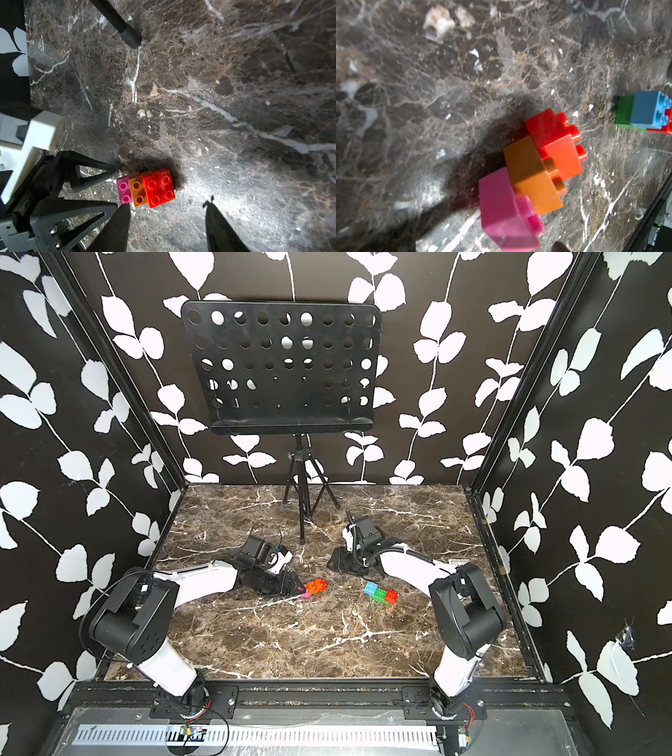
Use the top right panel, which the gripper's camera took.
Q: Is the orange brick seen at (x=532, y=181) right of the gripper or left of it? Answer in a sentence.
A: Relative to the end effector, the orange brick seen at (x=532, y=181) falls on the right.
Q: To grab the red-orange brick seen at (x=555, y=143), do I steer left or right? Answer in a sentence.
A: For alignment with the red-orange brick seen at (x=555, y=143), the direction of travel is right.
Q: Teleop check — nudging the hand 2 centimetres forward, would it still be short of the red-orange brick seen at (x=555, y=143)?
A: yes
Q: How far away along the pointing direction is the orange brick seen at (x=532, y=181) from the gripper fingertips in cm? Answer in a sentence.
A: Only counting the approach direction, the orange brick seen at (x=532, y=181) is forward of the fingertip plane by 1.5 centimetres.
